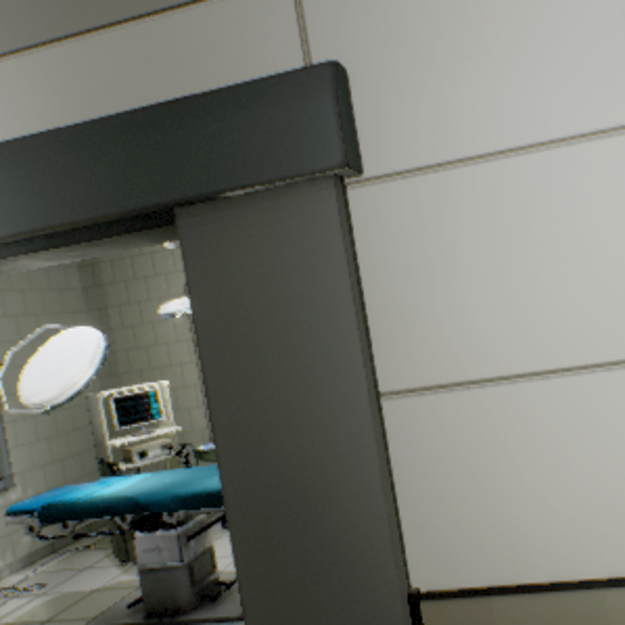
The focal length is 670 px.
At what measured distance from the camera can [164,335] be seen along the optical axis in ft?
25.3

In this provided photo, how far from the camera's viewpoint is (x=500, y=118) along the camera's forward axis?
1.44m

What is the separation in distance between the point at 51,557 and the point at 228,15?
651 cm

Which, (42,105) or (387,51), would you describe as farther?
(42,105)

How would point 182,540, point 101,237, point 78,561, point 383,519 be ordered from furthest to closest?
1. point 78,561
2. point 182,540
3. point 101,237
4. point 383,519

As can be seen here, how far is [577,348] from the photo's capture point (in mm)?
1390

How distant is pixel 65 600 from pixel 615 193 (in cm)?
551

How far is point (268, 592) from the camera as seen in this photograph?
1.62m

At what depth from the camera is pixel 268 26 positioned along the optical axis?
164 cm

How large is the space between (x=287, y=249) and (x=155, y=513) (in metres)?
3.63

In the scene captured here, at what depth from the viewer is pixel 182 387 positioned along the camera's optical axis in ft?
25.1

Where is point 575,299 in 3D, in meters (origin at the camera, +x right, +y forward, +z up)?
(0.58, 1.39, 0.03)

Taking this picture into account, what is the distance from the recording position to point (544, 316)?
142 centimetres

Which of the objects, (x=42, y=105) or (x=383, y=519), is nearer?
(x=383, y=519)

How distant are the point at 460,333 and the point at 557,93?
569 millimetres

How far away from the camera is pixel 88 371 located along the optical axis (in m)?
4.48

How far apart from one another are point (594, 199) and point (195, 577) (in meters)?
4.17

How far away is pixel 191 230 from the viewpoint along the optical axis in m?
1.65

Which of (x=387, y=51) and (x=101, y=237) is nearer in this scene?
(x=387, y=51)

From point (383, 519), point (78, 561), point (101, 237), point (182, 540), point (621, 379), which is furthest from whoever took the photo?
point (78, 561)

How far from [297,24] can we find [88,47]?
559mm

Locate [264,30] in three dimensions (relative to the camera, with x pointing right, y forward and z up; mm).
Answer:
(-97, 1643, 667)

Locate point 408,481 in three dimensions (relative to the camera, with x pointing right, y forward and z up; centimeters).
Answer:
(23, 155, -40)
